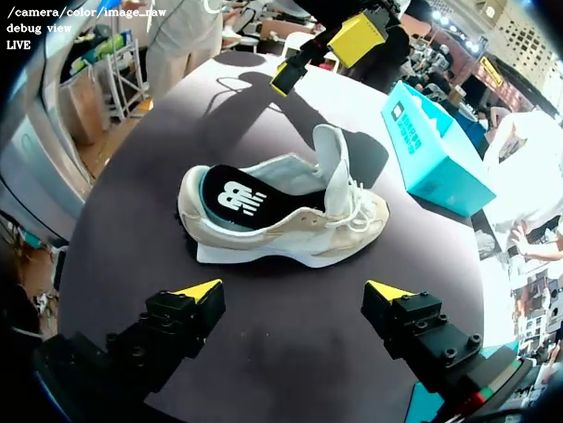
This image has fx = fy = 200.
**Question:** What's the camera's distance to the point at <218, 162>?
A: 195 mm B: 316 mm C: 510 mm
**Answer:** B: 316 mm

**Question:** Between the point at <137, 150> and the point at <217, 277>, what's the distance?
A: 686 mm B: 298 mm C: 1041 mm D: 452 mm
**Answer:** B: 298 mm

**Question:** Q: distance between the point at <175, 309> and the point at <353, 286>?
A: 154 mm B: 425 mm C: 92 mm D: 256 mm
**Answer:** D: 256 mm

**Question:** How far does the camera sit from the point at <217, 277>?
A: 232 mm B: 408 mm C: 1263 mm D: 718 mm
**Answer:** A: 232 mm

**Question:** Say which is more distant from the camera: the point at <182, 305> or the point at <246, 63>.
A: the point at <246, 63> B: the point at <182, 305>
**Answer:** A: the point at <246, 63>

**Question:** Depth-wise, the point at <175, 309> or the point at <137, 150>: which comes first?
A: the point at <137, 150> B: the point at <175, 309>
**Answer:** B: the point at <175, 309>

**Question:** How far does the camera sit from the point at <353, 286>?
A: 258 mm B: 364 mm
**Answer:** A: 258 mm

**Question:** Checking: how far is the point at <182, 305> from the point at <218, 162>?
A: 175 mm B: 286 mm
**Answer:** B: 286 mm

